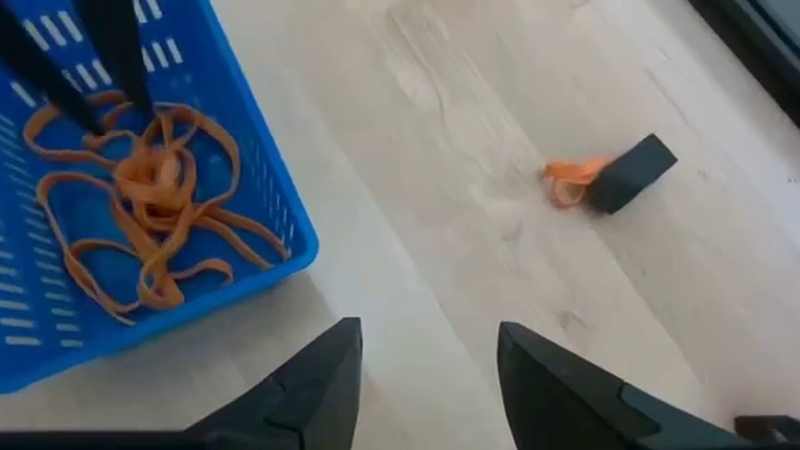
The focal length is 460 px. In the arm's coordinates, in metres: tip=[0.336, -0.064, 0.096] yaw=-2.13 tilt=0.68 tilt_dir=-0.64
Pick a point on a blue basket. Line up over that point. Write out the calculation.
Blue basket: at (34, 326)
Where the gripper would land: (397, 372)
Gap right in the image ≈ -0.138 m
Gap up in the image ≈ 0.013 m
Image right, in the arm's axes = (cos(yaw), sin(yaw)) = (cos(-2.13), sin(-2.13)) = (-0.531, -0.848)
Image up, in the arm's axes = (-sin(yaw), cos(yaw)) = (0.848, -0.531)
Move = gap right × image right + gap up × image up = -0.138 × (-0.531, -0.848) + 0.013 × (0.848, -0.531) = (0.084, 0.110) m
Goal = tip + move = (0.336, -0.064) + (0.084, 0.110) = (0.420, 0.046) m
Length of the move = √(0.084² + 0.110²) = 0.138 m
Lined up before moving (within 0.02 m)? 0.138 ≥ 0.02, so no
